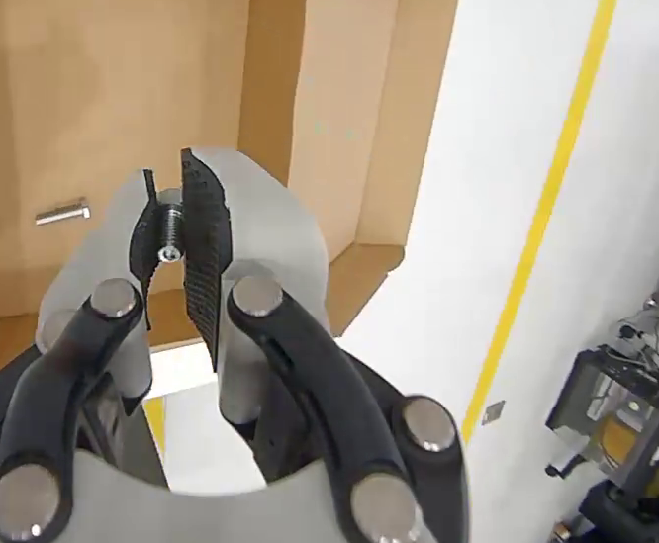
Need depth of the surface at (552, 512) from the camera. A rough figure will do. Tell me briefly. 145 in or so.
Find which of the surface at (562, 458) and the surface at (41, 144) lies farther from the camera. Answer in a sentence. The surface at (562, 458) is the farther one.
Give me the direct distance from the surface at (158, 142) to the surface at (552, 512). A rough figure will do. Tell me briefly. Roughly 158 in.
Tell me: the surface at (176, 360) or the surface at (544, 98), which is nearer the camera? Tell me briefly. The surface at (176, 360), it seems.
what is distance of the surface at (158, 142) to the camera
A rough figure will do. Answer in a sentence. I'd estimate 13 in.
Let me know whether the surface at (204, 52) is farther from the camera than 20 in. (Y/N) N.
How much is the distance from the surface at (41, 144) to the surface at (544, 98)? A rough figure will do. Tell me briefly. Approximately 68 in.
